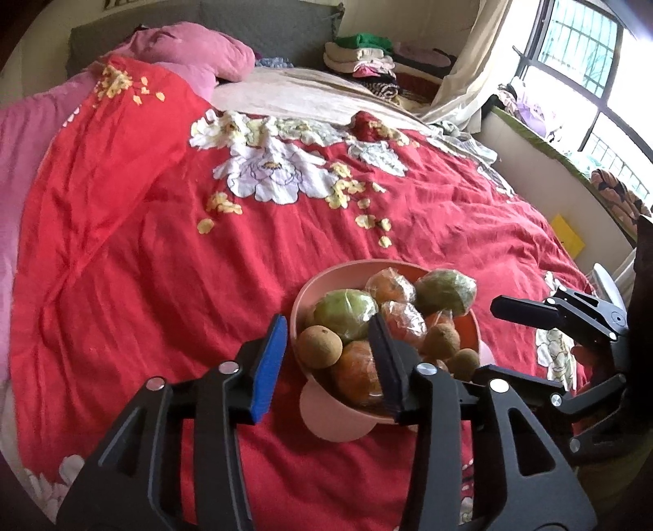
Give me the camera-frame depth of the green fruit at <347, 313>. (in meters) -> 0.157 m
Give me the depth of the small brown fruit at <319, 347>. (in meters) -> 0.136 m
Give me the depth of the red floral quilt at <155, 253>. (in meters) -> 0.173 m
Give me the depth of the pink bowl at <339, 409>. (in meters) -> 0.127 m
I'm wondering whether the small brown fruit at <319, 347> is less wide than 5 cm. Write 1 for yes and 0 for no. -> 1
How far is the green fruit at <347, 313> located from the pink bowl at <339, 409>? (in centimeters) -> 6.1 cm
